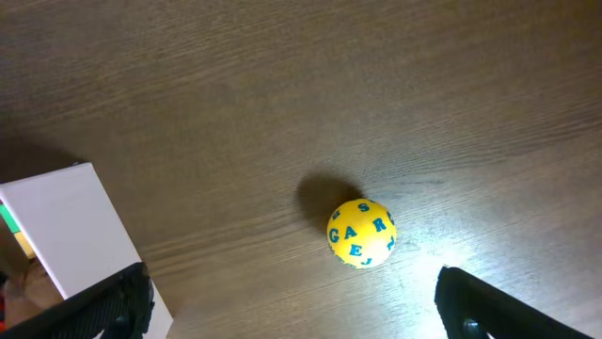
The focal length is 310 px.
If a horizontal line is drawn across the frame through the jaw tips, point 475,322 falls below it.
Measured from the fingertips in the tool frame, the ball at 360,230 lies 2.1 inches to the right, 3.5 inches down and 5.8 inches forward.
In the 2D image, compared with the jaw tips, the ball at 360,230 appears higher.
